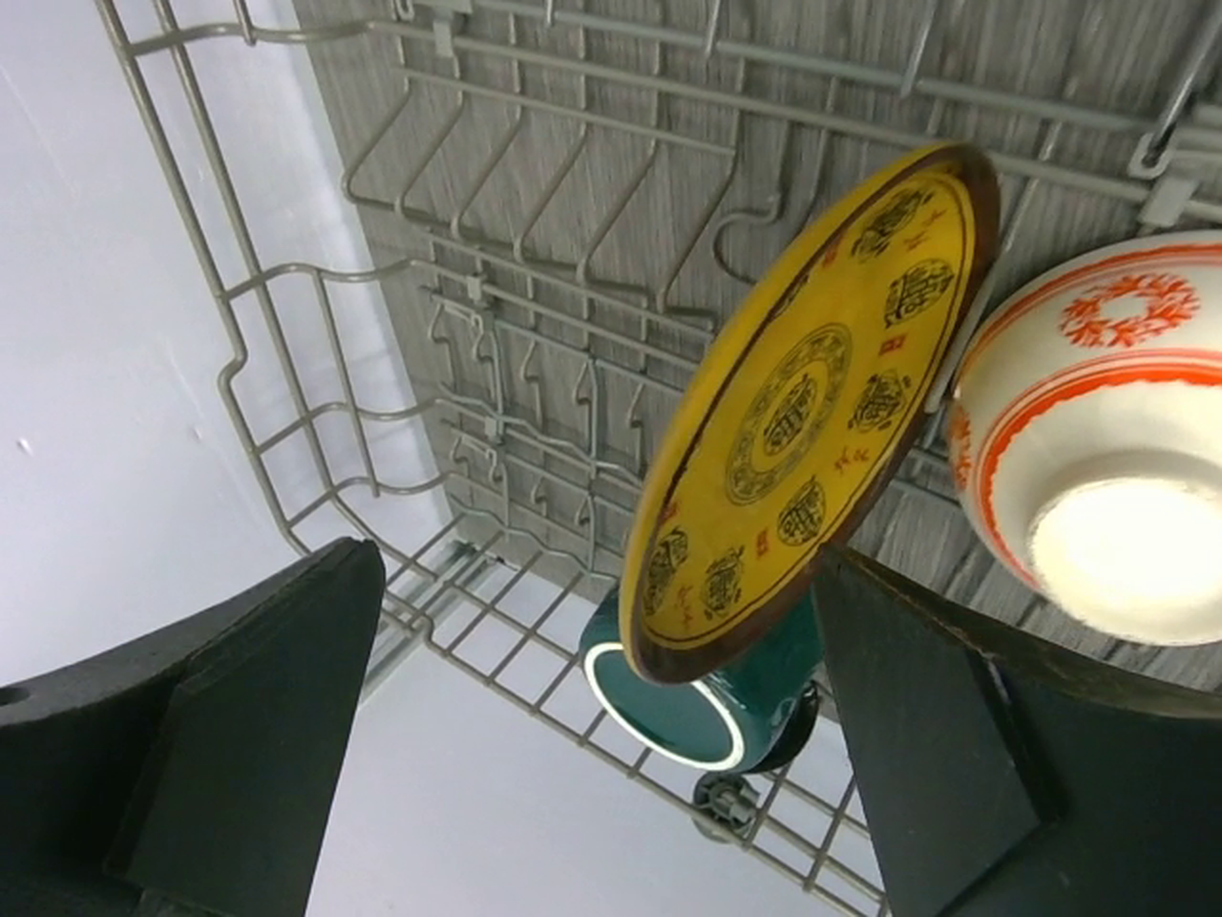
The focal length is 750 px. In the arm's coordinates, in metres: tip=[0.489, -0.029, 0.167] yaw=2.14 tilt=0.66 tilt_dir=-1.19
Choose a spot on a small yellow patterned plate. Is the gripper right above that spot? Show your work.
Small yellow patterned plate: pixel (799, 411)
Where the gripper would land: (700, 446)
Offset right in the picture ~ 0.007 m
Offset up in the picture ~ -0.015 m, after correcting for the viewing angle (in raw pixels, the point is above the landing spot)
Picture right, in the arm's axes = (cos(yaw), sin(yaw)) = (cos(2.14), sin(2.14)) = (-0.539, 0.842)
Picture up, in the arm's axes = (-sin(yaw), cos(yaw)) = (-0.842, -0.539)
Move = offset right * picture right + offset up * picture up = 0.007 * (-0.539, 0.842) + (-0.015) * (-0.842, -0.539) = (0.009, 0.014) m
Target = tip + move = (0.489, -0.029) + (0.009, 0.014) = (0.498, -0.015) m
Length of the move = sqrt(0.009**2 + 0.014**2) = 0.017 m
Lined up (within 0.02 m)? 0.017 < 0.02, so yes
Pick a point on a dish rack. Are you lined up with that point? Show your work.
Dish rack: pixel (575, 180)
Where the gripper would land: (700, 446)
Offset right in the picture ~ -0.115 m
Offset up in the picture ~ -0.001 m
Picture right, in the arm's axes = (cos(yaw), sin(yaw)) = (cos(2.14), sin(2.14)) = (-0.539, 0.842)
Picture up, in the arm's axes = (-sin(yaw), cos(yaw)) = (-0.842, -0.539)
Move = offset right * picture right + offset up * picture up = -0.115 * (-0.539, 0.842) + (-0.001) * (-0.842, -0.539) = (0.063, -0.096) m
Target = tip + move = (0.489, -0.029) + (0.063, -0.096) = (0.552, -0.125) m
Length of the move = sqrt(0.063**2 + (-0.096)**2) = 0.115 m
Lined up (within 0.02 m)? 0.115 >= 0.02, so no
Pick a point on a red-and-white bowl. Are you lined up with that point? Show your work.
Red-and-white bowl: pixel (1083, 425)
Where the gripper would land: (700, 446)
Offset right in the picture ~ 0.070 m
Offset up in the picture ~ 0.003 m
Picture right, in the arm's axes = (cos(yaw), sin(yaw)) = (cos(2.14), sin(2.14)) = (-0.539, 0.842)
Picture up, in the arm's axes = (-sin(yaw), cos(yaw)) = (-0.842, -0.539)
Move = offset right * picture right + offset up * picture up = 0.070 * (-0.539, 0.842) + 0.003 * (-0.842, -0.539) = (-0.040, 0.057) m
Target = tip + move = (0.489, -0.029) + (-0.040, 0.057) = (0.449, 0.028) m
Length of the move = sqrt((-0.040)**2 + 0.057**2) = 0.070 m
Lined up (within 0.02 m)? 0.070 >= 0.02, so no
